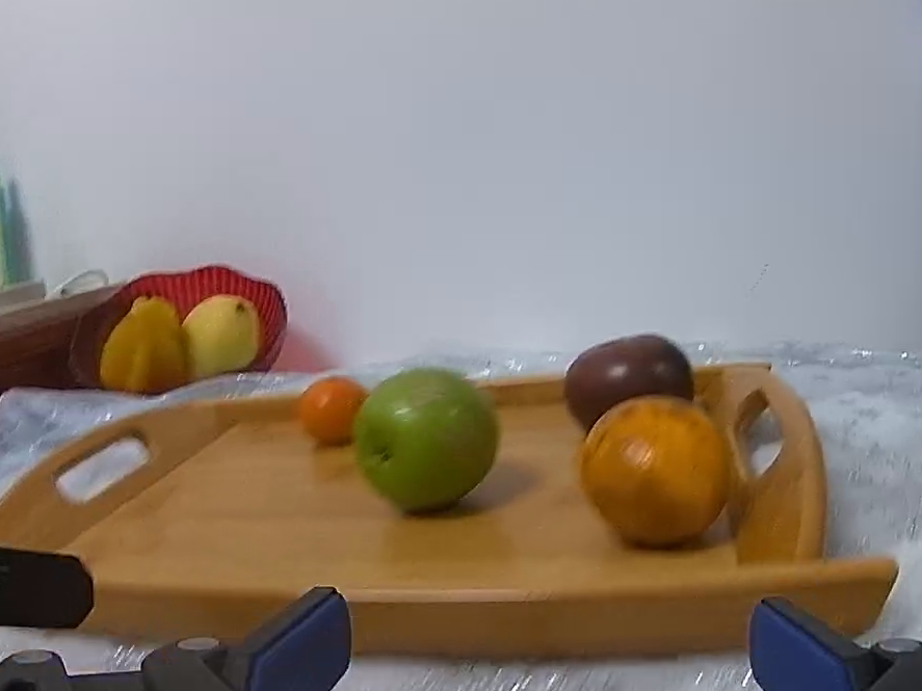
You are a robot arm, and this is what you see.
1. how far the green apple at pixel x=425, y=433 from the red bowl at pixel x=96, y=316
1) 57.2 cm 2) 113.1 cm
1)
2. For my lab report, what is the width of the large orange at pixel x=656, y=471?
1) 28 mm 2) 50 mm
2)
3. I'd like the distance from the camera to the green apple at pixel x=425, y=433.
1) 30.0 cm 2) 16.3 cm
1)
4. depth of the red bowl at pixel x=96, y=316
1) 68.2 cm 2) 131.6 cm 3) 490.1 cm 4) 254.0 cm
1)
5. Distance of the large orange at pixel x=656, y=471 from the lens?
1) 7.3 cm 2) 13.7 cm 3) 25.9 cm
3)
